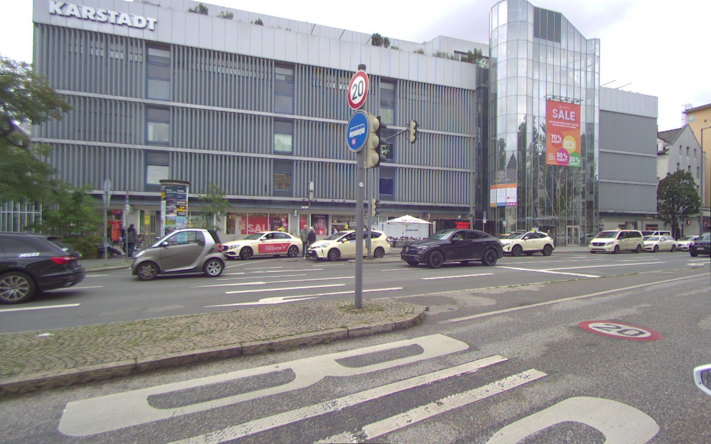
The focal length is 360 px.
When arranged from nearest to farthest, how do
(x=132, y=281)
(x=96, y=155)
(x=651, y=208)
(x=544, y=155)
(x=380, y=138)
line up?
(x=380, y=138) → (x=132, y=281) → (x=96, y=155) → (x=544, y=155) → (x=651, y=208)

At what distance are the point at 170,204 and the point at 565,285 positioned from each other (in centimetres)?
1927

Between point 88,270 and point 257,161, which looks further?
point 257,161

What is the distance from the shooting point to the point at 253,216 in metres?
38.3

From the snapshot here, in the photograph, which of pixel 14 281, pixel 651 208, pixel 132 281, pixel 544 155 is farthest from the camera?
pixel 651 208

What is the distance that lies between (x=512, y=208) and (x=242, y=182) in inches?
1091

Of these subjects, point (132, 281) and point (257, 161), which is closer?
point (132, 281)

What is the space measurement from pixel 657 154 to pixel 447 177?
46.7 meters

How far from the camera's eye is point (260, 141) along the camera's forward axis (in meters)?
36.2

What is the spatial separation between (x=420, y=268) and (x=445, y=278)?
8.71 feet

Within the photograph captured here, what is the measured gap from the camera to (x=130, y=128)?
105ft

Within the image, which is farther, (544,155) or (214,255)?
(544,155)

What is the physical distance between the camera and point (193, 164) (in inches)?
1348

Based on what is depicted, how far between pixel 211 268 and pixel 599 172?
53985 mm

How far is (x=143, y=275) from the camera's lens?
448 inches

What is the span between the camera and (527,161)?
3914 centimetres

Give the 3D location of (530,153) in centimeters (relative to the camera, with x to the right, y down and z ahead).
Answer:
(1844, -731, 3903)

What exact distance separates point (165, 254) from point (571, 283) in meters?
11.4

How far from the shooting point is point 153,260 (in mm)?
11072

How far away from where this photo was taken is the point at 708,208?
209ft

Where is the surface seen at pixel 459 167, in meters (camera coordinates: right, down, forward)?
(11.77, -6.38, 42.50)

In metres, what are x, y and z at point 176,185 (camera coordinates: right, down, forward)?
(-10.11, -2.11, 20.28)

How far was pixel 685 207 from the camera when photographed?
2206 inches
